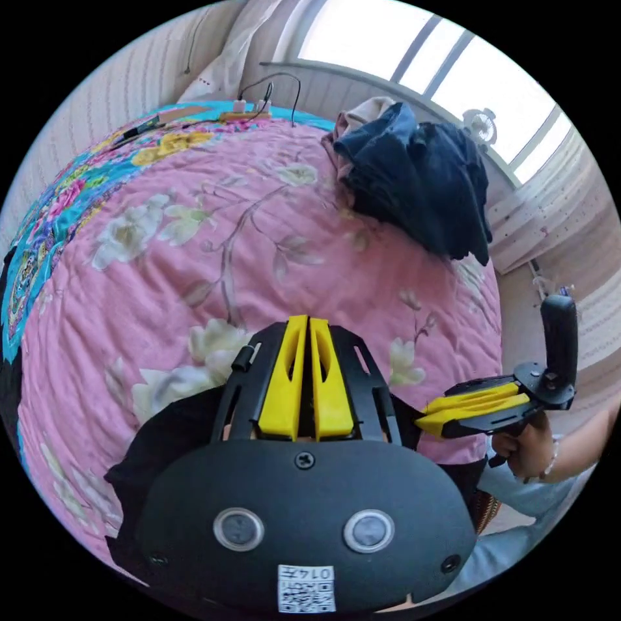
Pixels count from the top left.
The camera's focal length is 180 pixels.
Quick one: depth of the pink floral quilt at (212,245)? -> 23.6 cm
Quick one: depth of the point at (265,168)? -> 35.7 cm
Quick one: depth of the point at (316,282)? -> 26.7 cm
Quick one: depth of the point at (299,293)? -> 25.3 cm
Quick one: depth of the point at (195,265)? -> 21.8 cm
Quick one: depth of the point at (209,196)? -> 27.2 cm
